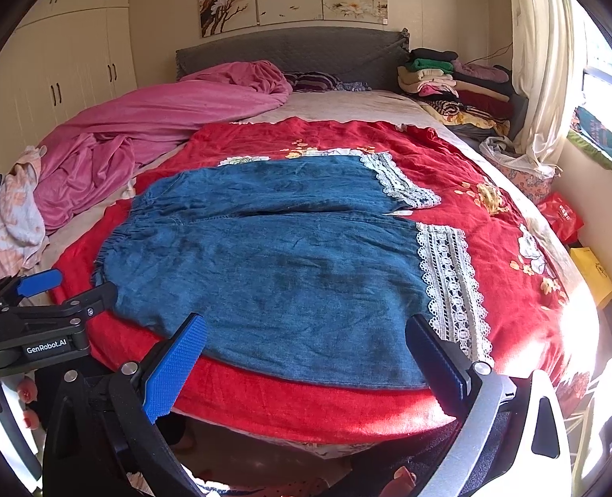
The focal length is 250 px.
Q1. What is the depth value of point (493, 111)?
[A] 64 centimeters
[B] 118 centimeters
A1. B

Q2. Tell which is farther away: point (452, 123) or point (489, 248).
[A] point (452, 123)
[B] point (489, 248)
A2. A

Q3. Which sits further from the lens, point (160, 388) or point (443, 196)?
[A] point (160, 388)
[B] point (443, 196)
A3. B

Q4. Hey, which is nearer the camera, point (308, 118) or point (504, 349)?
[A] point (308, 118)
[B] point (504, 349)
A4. B

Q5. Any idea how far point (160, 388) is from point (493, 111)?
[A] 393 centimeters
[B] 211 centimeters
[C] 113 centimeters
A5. B

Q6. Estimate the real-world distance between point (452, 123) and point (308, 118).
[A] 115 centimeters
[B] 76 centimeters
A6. A

